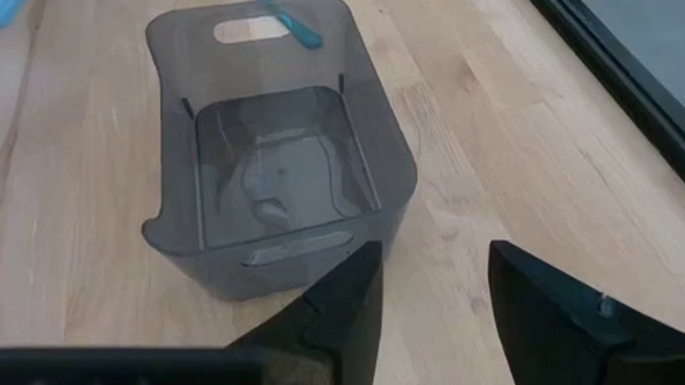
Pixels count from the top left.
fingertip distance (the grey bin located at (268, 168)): 24 cm
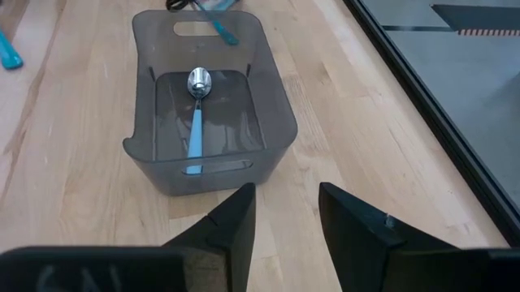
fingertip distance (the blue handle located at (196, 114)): 22 cm
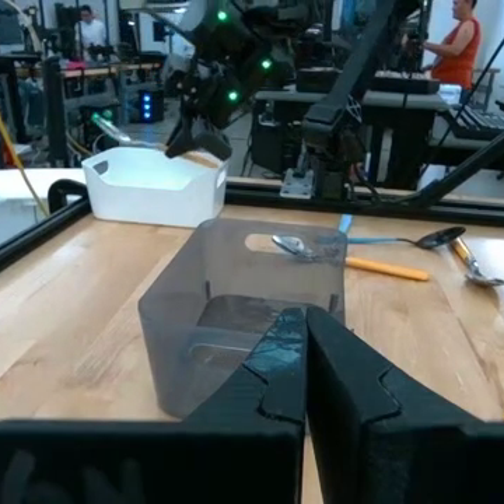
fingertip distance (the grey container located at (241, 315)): 34 cm
